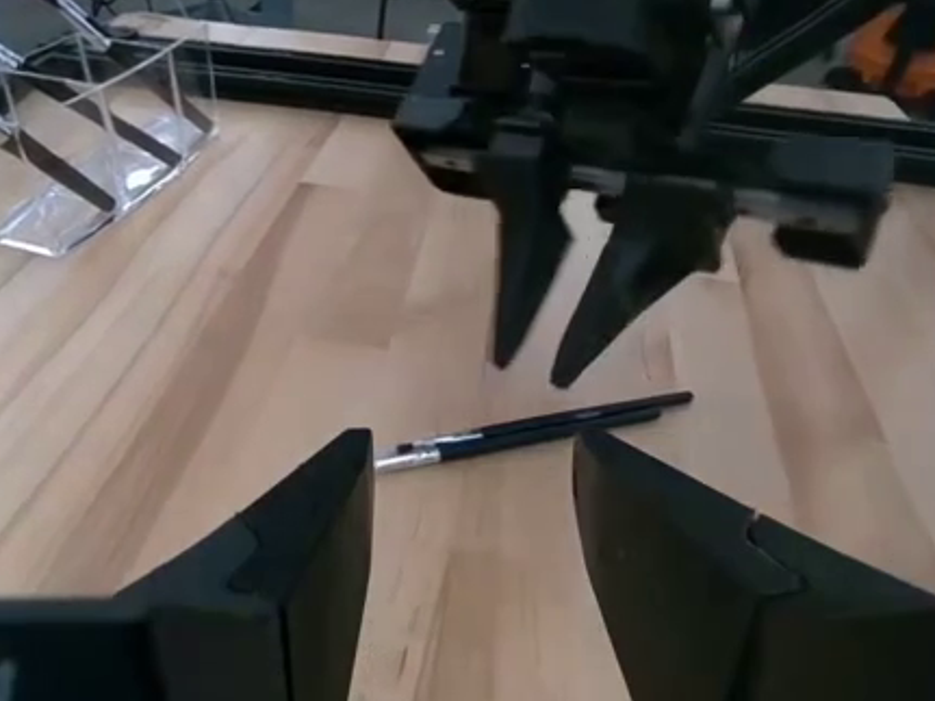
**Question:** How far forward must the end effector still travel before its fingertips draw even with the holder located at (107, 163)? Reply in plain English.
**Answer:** Counting only the direction the gripper points, the holder located at (107, 163) is ahead of the jaw tips by 0.357 m.

